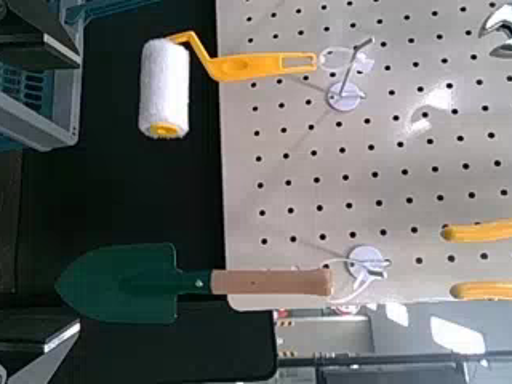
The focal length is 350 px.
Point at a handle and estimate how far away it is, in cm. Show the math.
Pixel: (231, 282)
Edge pixels: (212, 282), (330, 282)
Size in pixels = 330 - 212 = 118 px
Physical size: about 8.6 cm
Depth = focal length * physical size / size in pixels = 350 * 8.6 / 118 = 25.5 cm
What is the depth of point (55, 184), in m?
0.42
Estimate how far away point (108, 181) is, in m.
0.41
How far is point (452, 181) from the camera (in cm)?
33.5
